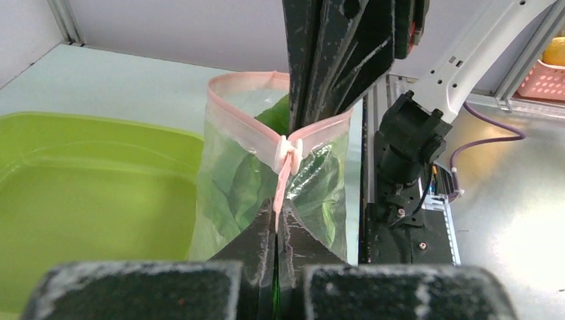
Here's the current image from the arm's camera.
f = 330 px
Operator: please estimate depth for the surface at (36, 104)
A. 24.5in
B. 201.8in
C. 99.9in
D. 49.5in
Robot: A.
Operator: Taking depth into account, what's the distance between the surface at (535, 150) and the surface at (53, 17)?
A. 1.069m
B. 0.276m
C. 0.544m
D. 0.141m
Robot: A.
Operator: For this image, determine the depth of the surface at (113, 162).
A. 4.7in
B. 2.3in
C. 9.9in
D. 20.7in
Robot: D.
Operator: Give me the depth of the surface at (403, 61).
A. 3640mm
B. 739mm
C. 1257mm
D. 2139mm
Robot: B.
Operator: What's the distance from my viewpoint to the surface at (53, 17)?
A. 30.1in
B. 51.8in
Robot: A.
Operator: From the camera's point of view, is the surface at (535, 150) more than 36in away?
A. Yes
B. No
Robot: B.
